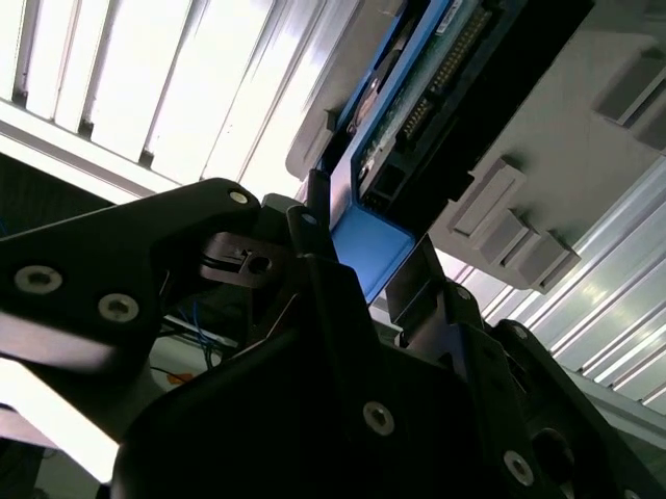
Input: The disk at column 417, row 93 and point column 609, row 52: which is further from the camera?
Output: point column 609, row 52
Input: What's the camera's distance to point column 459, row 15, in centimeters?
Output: 10.3 cm
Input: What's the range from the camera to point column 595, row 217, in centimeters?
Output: 28.1 cm
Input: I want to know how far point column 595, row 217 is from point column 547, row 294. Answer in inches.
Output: 2.8 in
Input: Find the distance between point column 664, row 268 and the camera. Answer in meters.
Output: 0.309 m
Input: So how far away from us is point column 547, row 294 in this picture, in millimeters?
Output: 322 mm
